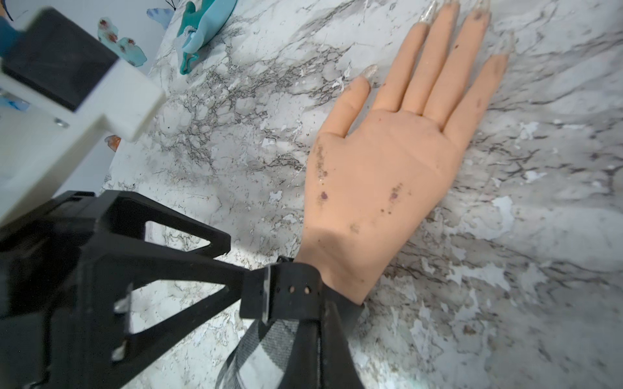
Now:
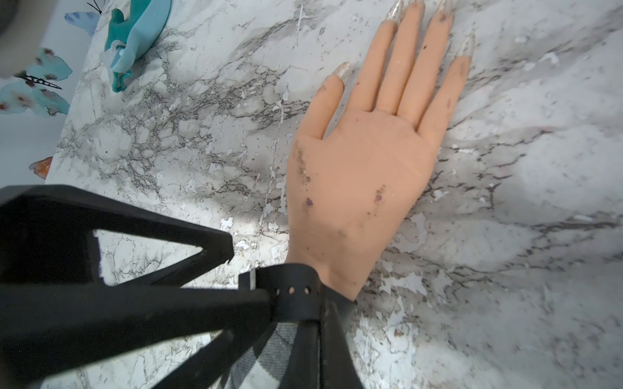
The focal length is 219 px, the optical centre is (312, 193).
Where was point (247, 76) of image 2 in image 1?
[307, 55]
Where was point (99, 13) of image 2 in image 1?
[174, 9]
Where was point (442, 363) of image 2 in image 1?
[529, 375]
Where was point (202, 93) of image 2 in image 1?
[261, 73]
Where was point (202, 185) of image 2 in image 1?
[254, 159]
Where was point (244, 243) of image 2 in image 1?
[292, 217]
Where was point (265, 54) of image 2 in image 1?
[328, 33]
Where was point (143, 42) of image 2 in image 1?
[211, 28]
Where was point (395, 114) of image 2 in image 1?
moved
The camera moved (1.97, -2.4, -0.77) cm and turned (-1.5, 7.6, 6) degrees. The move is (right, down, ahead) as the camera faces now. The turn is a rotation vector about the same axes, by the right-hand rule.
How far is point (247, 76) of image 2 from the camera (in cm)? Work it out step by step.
In image 1: (307, 55)
Lens distortion: small, but non-square pixels can throw off triangulation
Depth ≈ 23.5 cm
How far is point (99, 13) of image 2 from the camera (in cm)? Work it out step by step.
In image 1: (174, 9)
Lens distortion: small, but non-square pixels can throw off triangulation
Depth ≈ 48.6 cm
